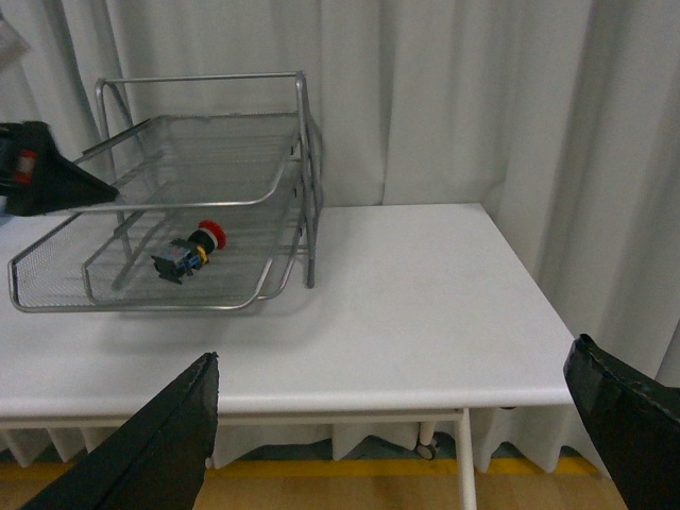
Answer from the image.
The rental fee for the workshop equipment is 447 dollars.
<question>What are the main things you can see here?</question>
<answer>White table, wire rack, small colourful object, curtains, black grippers</answer>
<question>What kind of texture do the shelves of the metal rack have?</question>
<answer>A fine wire mesh</answer>
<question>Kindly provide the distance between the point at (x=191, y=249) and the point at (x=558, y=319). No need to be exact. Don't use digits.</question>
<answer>four hundred forty-one millimetres</answer>
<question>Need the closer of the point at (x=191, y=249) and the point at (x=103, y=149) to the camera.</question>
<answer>the point at (x=191, y=249)</answer>
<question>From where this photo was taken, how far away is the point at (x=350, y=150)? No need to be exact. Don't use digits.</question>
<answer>seven hundred forty-four millimetres</answer>
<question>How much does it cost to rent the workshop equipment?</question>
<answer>447 dollars</answer>
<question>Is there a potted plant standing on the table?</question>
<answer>No, there is no potted plant on the table.</answer>
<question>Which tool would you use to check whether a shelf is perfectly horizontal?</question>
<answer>A spirit level</answer>
